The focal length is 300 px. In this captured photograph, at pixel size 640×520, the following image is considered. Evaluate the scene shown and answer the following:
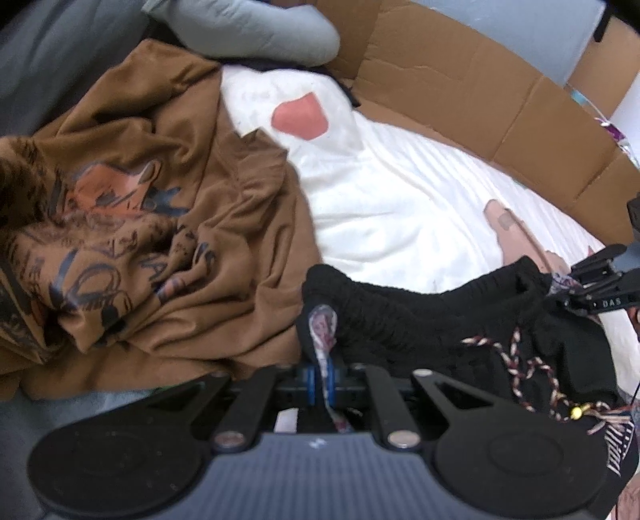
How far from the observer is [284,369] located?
10.4 cm

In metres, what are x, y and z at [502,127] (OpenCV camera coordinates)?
(0.343, -0.288, 0.408)

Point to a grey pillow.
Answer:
(248,28)

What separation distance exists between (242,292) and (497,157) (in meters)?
0.548

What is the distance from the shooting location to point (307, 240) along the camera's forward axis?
21.7 cm

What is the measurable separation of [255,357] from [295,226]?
0.105 meters

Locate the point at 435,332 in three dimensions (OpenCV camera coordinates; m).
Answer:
(0.086, 0.037, 0.201)

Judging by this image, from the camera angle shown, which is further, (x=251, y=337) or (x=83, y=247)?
(x=251, y=337)

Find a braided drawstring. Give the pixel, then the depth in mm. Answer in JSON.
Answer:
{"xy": [516, 360], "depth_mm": 198}

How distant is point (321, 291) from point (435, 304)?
0.108 metres

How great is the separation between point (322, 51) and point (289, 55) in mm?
62

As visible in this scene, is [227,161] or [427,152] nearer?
[227,161]

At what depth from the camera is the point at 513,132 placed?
0.404 meters

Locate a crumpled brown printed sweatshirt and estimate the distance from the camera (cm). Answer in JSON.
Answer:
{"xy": [159, 223], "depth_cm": 15.8}

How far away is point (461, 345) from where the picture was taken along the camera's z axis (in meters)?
0.199

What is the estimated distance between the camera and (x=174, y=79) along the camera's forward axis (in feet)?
0.642

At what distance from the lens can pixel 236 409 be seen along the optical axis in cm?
7.2

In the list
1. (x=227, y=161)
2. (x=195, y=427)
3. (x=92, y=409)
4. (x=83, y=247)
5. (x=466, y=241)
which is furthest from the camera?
(x=466, y=241)

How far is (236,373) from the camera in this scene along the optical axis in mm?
158

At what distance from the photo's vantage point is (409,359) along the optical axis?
7.43 inches

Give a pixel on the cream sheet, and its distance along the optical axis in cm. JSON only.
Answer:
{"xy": [400, 192], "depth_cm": 30.5}
